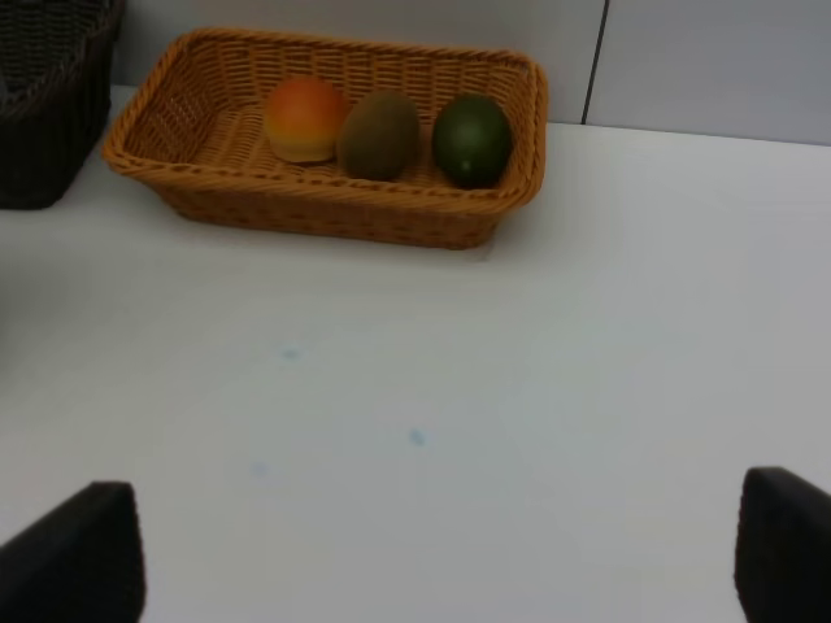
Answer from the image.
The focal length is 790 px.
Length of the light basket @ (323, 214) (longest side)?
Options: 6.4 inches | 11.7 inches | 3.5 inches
11.7 inches
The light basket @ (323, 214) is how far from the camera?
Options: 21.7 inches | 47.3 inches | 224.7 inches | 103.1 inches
21.7 inches
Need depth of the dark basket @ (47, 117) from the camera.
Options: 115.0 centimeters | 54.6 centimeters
54.6 centimeters
